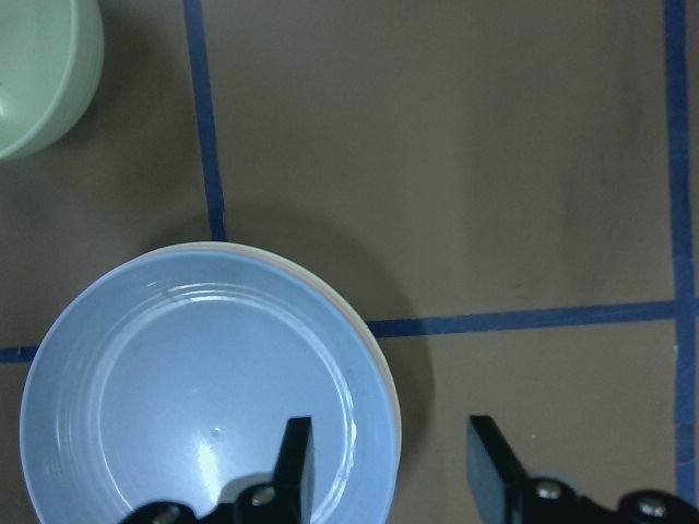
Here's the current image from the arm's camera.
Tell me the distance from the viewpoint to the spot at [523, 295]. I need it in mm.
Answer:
292 mm.
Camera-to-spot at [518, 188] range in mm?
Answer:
288 mm.
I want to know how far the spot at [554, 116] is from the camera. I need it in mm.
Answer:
281 mm.
